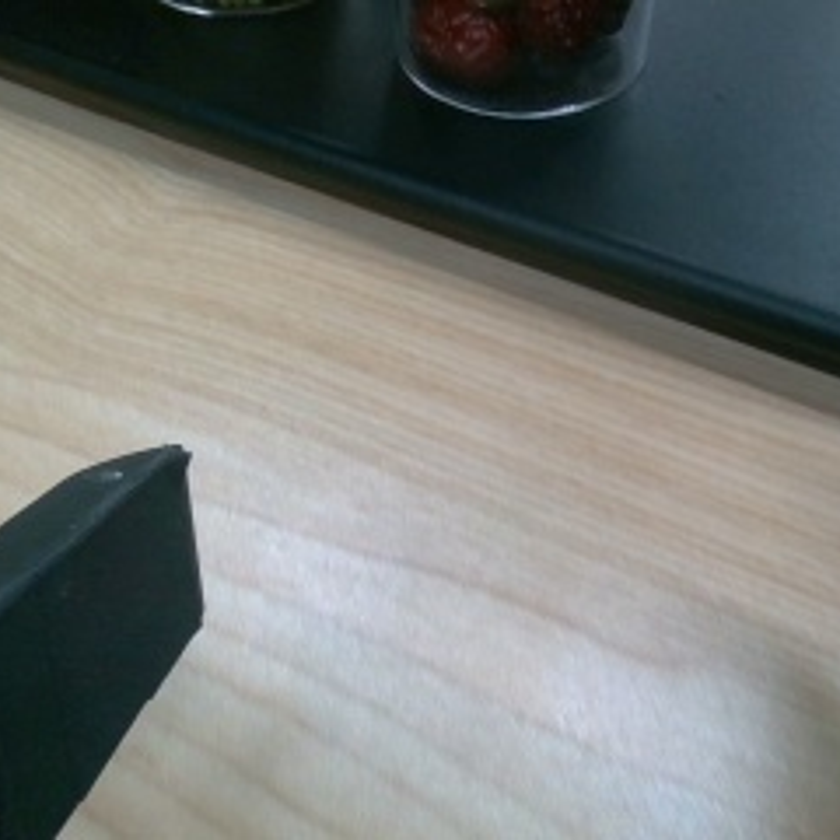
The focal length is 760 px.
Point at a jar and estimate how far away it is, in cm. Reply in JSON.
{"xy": [523, 61], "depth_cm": 17.2}
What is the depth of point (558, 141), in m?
0.17
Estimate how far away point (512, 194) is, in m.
0.16
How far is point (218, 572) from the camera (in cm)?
11.8
